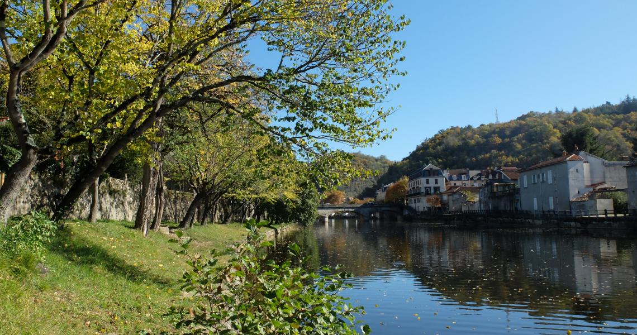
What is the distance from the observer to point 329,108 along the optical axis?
9742mm

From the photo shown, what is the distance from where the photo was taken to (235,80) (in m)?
10.5

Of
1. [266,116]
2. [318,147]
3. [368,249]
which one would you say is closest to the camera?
[318,147]

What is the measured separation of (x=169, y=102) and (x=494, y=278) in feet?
47.4

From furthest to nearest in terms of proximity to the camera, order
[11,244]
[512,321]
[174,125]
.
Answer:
[174,125] > [512,321] > [11,244]

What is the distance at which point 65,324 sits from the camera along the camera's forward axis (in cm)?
642

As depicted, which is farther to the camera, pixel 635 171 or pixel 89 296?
pixel 635 171

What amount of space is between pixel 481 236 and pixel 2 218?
135 feet

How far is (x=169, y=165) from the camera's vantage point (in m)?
27.4

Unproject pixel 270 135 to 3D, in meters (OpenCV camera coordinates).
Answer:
(-1.10, -0.72, 10.36)

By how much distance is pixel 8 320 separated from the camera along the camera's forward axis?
221 inches

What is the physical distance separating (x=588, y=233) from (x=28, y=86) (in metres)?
41.6

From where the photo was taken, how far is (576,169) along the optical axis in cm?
4997

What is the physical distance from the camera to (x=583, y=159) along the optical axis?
51531 mm

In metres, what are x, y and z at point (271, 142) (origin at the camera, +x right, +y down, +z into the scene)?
(-1.06, -0.58, 10.30)

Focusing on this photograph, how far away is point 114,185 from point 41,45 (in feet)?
58.7

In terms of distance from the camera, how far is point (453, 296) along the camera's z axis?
15.6m

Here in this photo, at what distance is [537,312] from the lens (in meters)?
13.1

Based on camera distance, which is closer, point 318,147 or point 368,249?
point 318,147

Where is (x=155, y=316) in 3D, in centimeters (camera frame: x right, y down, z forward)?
(-304, 279, 846)

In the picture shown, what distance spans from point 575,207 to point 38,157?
52.1 m

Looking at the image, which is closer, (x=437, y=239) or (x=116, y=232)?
(x=116, y=232)

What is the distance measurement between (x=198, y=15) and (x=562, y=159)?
49.0 meters
